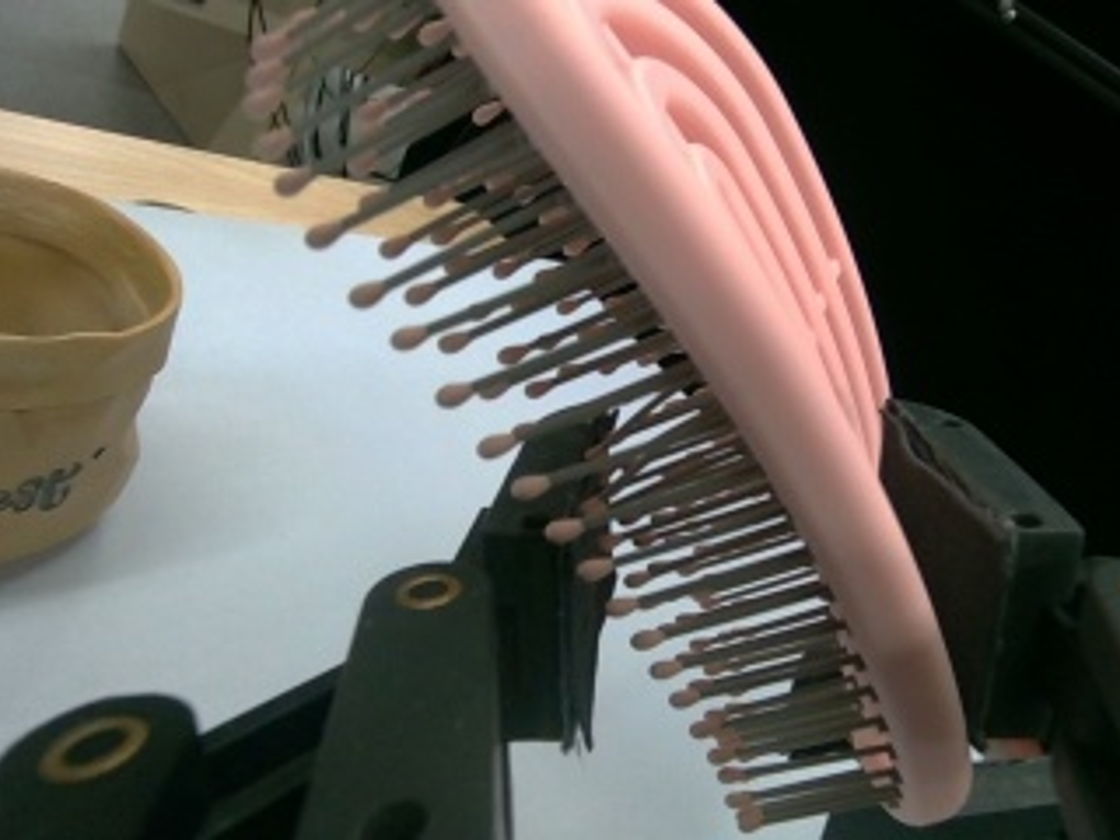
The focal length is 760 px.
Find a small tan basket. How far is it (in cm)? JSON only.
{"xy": [33, 404], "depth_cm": 15.7}
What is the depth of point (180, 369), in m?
0.27
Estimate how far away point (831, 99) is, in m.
1.13
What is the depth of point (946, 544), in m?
0.08
